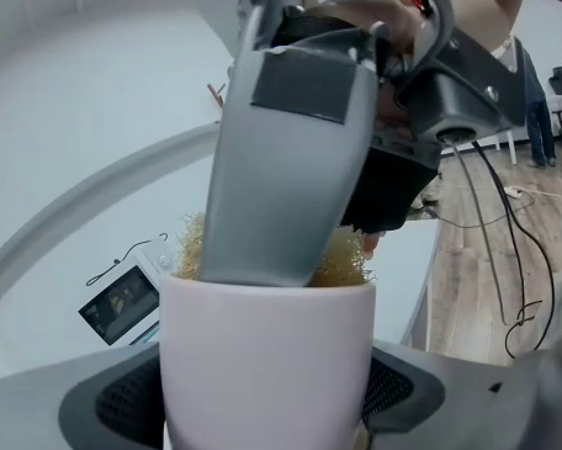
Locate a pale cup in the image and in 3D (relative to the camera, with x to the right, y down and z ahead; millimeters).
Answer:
[269, 361], at (-3, 42, 47)

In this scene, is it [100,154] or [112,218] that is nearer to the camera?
[100,154]

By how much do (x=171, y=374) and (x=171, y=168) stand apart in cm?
122.7

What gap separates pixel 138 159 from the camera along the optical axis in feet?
2.860

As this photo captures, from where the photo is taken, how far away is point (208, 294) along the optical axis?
5.2 cm

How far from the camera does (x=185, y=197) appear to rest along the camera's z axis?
3.466 feet

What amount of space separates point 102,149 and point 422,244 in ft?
4.222

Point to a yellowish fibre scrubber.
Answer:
(348,264)

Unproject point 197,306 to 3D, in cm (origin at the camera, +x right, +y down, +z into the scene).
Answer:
(-2.7, 2.6, 5.2)

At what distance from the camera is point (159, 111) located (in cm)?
88.1

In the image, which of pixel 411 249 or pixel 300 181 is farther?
pixel 411 249

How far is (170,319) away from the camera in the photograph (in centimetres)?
5.7

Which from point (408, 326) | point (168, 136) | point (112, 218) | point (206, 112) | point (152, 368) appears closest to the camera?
point (152, 368)

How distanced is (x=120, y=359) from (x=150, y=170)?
1199 millimetres

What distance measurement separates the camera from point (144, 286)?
0.496m

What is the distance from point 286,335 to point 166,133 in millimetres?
1196

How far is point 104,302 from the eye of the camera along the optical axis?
0.407 meters

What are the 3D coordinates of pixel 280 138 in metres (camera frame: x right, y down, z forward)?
(0.000, -0.018, 0.038)

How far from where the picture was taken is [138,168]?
0.905 m
